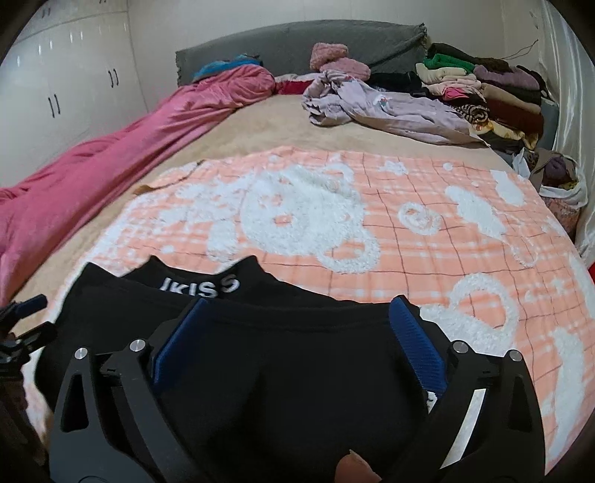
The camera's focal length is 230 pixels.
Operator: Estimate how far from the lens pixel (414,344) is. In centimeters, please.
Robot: 8.0 centimeters.
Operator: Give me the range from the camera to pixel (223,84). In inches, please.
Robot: 39.3 inches.
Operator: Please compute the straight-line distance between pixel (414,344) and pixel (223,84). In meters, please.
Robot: 1.343 meters.
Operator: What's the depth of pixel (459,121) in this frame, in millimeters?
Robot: 478 millimeters.
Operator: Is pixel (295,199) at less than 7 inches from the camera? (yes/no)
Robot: No.
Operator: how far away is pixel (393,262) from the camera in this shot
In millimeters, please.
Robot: 242 millimeters.
